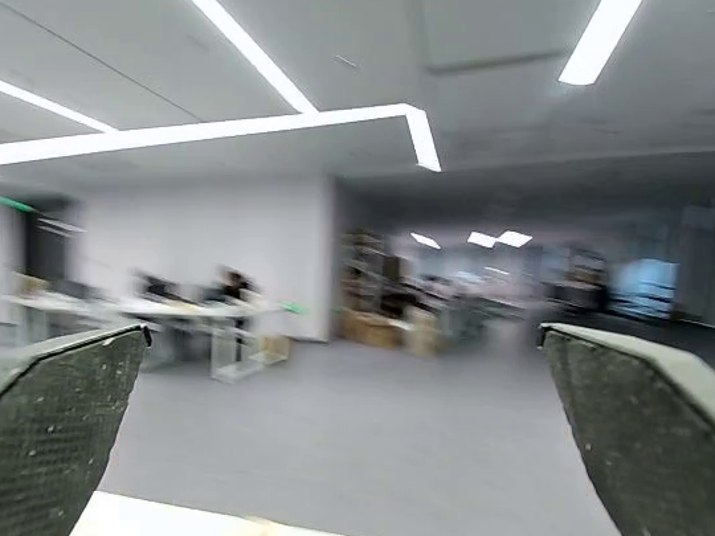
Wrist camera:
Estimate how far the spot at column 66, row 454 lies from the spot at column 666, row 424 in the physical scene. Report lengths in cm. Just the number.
10.5
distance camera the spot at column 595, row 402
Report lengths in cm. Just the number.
7.8
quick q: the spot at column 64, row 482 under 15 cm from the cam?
Yes
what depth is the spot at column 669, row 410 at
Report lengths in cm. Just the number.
6.1
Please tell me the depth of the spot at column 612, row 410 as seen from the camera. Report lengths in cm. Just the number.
7.3
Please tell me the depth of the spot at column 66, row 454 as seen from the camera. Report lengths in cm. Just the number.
7.1
